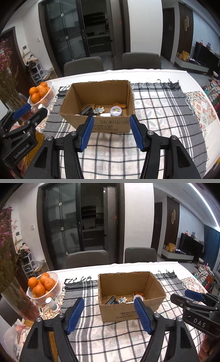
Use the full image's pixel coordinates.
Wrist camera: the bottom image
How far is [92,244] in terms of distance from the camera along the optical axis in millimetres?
2544

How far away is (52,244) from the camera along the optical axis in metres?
1.31

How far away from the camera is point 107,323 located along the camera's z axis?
0.32 meters

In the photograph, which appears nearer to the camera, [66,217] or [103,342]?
[103,342]

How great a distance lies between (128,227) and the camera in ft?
4.09

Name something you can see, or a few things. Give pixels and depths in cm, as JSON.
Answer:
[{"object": "small white-and-blue figurine", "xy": [122, 299], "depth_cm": 38.4}, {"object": "open brown cardboard box", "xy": [130, 306], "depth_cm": 24.4}, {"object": "grey-and-white checked tablecloth", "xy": [88, 293], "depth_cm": 45.7}]

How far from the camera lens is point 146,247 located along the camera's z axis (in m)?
1.51

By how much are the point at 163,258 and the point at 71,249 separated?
281.4 cm

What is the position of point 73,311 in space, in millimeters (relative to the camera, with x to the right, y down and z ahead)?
(-42, 41, 87)

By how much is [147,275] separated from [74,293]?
0.40m

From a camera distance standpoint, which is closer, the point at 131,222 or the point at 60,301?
the point at 60,301

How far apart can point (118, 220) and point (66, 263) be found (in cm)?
119.6

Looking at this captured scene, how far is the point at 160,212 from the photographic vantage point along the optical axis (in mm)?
1922

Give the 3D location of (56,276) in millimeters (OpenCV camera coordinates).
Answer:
(-352, -2, 488)

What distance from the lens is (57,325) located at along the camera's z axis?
0.06 meters

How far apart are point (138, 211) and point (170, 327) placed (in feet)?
5.27

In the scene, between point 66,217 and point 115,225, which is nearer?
point 66,217

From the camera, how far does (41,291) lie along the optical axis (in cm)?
33.1
